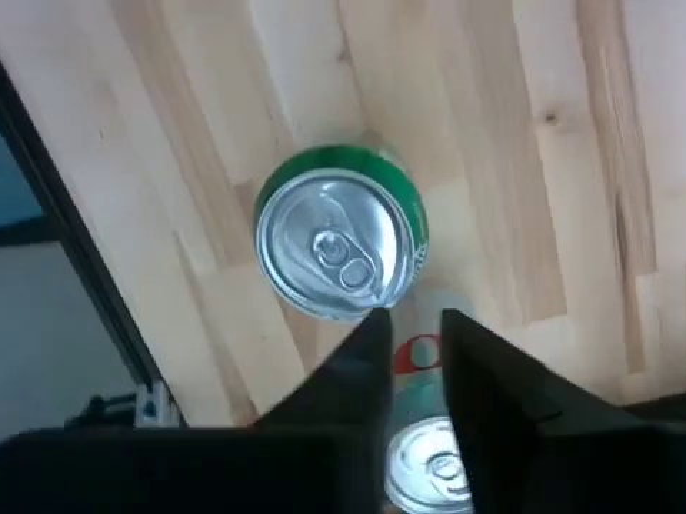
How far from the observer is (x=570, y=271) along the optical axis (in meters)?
0.276

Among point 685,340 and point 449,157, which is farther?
point 685,340

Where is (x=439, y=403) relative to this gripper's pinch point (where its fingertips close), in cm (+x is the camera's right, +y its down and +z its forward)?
(1.9, 4.1, 7.6)

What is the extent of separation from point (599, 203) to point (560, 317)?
76 mm

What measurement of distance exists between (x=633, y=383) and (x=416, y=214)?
0.787 feet

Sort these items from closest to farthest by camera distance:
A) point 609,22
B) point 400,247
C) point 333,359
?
point 333,359
point 400,247
point 609,22

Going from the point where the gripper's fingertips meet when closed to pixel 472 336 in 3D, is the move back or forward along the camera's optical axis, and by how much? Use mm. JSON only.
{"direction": "back", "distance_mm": 21}

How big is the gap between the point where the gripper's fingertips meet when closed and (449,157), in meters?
0.175

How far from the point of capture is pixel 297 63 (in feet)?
0.833

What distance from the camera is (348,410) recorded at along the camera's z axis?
2.45 inches

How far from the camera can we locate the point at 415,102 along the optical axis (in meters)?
0.253

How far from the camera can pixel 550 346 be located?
0.294m

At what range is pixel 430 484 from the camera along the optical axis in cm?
18.6

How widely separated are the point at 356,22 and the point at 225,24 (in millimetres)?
70

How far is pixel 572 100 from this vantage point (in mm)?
244

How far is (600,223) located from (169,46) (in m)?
0.266

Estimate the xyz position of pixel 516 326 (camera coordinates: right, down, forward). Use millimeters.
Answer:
(113, 45, 292)

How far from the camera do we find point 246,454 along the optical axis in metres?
0.035

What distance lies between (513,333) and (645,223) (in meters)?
0.104

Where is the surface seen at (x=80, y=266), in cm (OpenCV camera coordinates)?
(-16.6, 0.6, 30.9)

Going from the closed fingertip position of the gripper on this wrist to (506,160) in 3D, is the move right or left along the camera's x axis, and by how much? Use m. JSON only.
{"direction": "right", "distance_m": 0.074}

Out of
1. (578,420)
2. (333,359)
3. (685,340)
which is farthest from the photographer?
(685,340)

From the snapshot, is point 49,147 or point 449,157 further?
point 49,147

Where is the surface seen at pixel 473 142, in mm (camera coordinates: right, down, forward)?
(74, -65, 257)

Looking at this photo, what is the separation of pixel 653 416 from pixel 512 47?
0.252m

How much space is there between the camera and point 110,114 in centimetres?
27.5
